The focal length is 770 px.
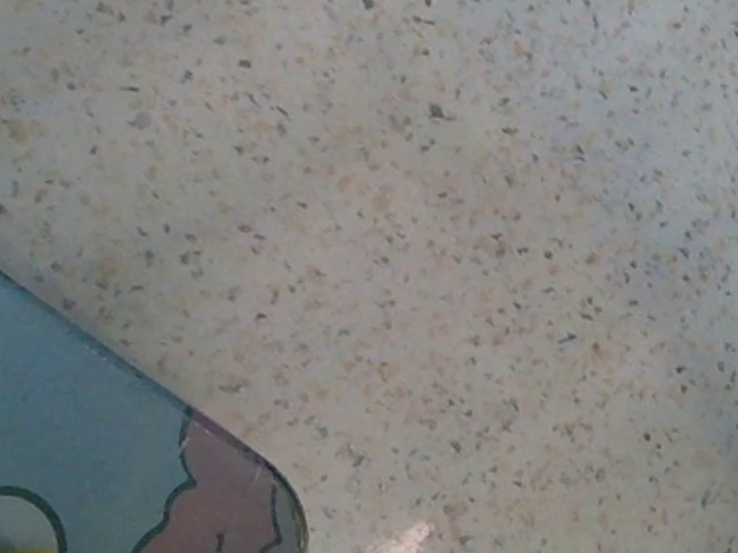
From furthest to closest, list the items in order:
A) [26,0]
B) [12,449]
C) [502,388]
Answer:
[502,388], [26,0], [12,449]

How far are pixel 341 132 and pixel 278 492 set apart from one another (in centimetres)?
10.5

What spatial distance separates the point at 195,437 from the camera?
0.096m

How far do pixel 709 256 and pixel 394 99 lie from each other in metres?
0.103

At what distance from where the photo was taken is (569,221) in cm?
20.7

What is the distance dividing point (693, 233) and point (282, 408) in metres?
0.127

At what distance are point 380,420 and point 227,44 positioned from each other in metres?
0.095

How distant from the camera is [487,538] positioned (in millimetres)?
196

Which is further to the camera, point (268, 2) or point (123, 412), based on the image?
point (268, 2)

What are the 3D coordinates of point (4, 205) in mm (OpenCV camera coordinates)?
(-77, -15, 156)

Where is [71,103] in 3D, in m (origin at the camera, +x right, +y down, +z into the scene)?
(-0.064, -0.037, 0.161)

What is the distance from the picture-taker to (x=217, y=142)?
17.3cm

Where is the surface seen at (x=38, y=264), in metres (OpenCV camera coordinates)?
(-0.070, -0.003, 0.158)

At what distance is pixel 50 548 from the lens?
0.089 meters

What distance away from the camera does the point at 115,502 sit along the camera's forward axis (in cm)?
9.2

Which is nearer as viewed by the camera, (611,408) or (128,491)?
(128,491)

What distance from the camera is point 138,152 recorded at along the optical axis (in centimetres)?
16.6

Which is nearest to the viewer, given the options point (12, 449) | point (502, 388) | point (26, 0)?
point (12, 449)

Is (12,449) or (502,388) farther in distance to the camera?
(502,388)

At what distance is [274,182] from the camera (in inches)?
7.00

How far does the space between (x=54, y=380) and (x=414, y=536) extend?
122 mm

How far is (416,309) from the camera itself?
0.624ft
